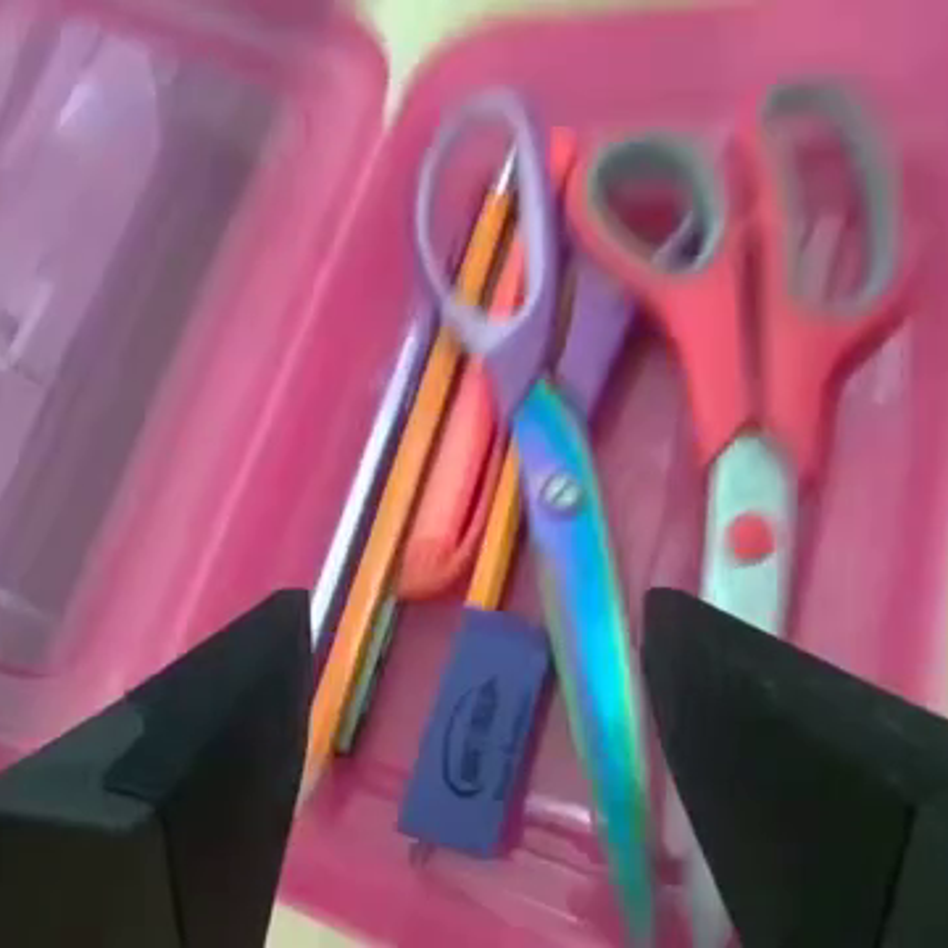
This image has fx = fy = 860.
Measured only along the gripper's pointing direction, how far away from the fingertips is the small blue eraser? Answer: Roughly 4.7 centimetres.
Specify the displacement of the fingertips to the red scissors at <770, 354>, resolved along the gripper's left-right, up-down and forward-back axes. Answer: 6.8 centimetres to the right, 1.9 centimetres up, 8.5 centimetres forward.
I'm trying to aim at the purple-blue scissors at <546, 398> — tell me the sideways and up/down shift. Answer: 2.2 centimetres to the right, 0.6 centimetres up.
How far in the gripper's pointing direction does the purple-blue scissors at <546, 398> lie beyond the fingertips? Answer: Roughly 9.6 centimetres.
